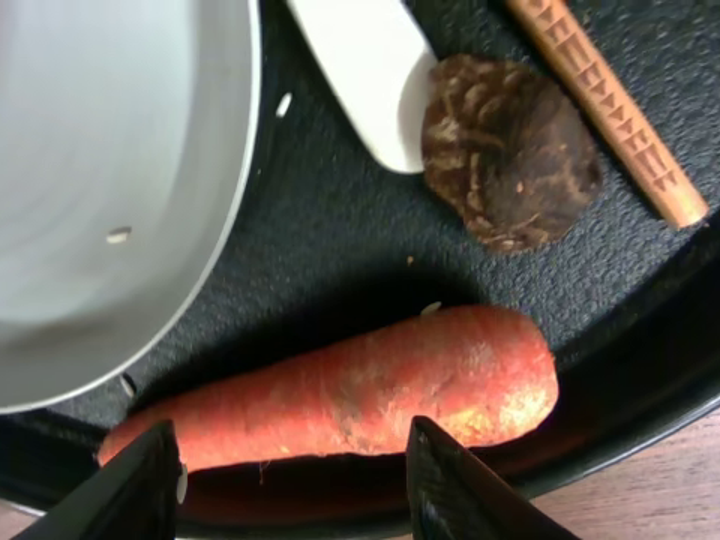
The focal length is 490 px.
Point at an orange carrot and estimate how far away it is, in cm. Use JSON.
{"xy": [341, 390], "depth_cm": 11.5}
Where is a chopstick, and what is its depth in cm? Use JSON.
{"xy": [603, 105], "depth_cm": 10.4}
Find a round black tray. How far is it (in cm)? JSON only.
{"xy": [341, 240], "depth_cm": 12.6}
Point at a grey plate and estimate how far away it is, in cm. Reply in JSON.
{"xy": [11, 195], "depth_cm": 13.4}
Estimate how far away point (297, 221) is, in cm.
12.6
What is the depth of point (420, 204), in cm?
12.1
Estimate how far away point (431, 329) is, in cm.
11.4
